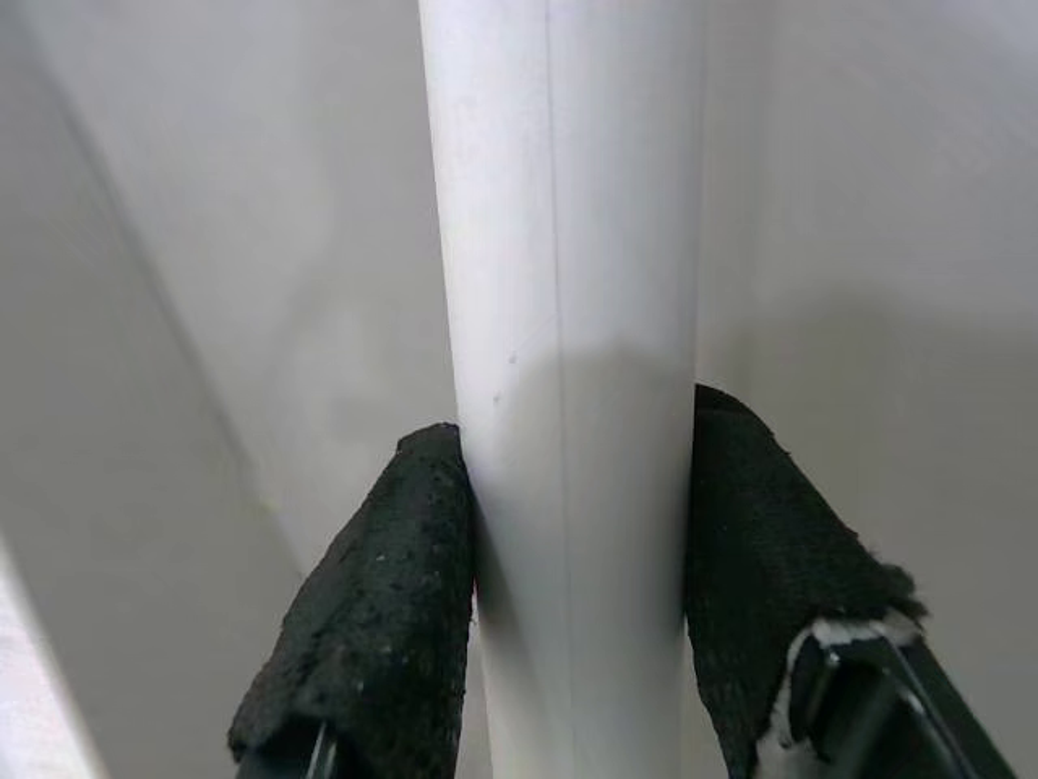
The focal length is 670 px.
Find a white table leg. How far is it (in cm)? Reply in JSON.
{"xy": [566, 325], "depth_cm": 6.8}
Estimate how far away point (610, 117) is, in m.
0.06
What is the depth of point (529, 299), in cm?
6.8
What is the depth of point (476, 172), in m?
0.07
